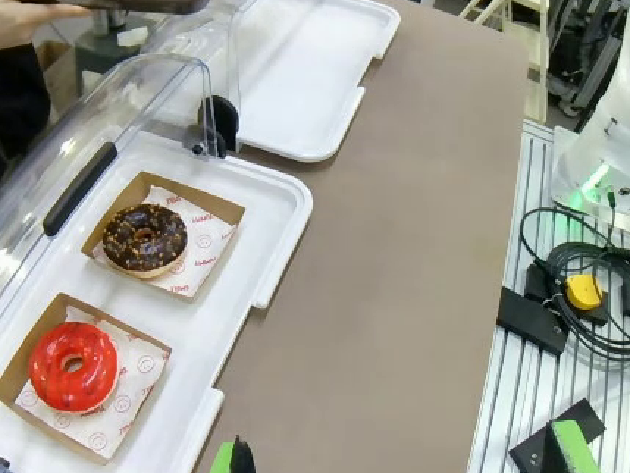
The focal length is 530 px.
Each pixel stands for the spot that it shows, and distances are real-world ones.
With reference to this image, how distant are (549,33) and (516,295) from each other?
193.9 centimetres

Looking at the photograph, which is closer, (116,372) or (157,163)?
(116,372)

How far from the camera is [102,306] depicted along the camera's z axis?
53.0 cm

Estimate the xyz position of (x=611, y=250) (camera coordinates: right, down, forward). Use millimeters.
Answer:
(521, 16, 839)

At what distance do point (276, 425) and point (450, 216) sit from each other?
0.350 meters

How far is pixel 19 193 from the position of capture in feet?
1.329

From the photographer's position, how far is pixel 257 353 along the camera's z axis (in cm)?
53.3

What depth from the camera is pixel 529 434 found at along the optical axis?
66.1 cm

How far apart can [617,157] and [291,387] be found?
0.724 meters

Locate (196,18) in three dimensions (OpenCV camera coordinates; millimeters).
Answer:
(-139, -253, 572)

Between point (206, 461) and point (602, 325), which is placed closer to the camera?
point (206, 461)

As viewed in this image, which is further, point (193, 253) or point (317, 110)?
point (317, 110)

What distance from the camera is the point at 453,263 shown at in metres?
0.630

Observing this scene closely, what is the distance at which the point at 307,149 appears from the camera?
2.293 feet

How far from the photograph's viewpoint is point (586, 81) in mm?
2190

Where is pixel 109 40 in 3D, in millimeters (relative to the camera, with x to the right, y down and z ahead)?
(-724, -696, 1698)

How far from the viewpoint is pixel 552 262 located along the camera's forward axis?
2.706 feet

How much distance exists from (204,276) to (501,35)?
80.2 cm

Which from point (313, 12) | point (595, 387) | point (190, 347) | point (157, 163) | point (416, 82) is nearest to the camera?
point (190, 347)

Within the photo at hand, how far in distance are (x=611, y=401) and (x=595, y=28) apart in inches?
85.77

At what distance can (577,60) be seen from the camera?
7.738 ft

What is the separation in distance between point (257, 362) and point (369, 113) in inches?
16.60

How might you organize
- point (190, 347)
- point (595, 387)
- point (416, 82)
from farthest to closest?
point (416, 82) → point (595, 387) → point (190, 347)
